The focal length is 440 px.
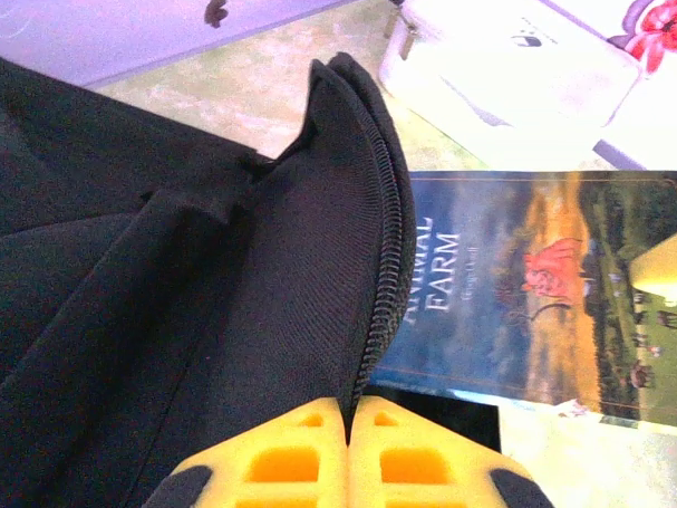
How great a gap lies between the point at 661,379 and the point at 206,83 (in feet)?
1.495

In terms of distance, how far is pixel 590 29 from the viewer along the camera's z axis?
55.0cm

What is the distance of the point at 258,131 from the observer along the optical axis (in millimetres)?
440

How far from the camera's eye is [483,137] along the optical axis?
0.460 metres

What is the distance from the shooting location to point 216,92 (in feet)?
1.499

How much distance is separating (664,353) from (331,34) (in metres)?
0.514

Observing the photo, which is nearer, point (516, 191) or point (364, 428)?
point (364, 428)

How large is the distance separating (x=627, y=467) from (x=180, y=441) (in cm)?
33.8

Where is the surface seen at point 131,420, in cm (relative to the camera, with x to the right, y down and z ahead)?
(-10.7, 8.6, 22.6)

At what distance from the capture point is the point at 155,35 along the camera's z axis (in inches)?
18.09

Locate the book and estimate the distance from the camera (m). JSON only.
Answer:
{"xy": [522, 302], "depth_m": 0.239}

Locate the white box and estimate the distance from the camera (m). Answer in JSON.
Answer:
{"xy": [510, 57], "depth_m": 0.451}

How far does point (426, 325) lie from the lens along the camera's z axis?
0.249 metres

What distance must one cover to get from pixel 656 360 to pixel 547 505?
0.195 m

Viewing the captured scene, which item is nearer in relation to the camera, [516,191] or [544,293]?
[544,293]

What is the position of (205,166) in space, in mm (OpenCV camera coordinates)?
(-90, -59, 299)

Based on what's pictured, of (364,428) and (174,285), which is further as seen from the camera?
(174,285)

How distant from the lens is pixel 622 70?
499 millimetres

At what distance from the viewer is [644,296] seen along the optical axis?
8.68 inches
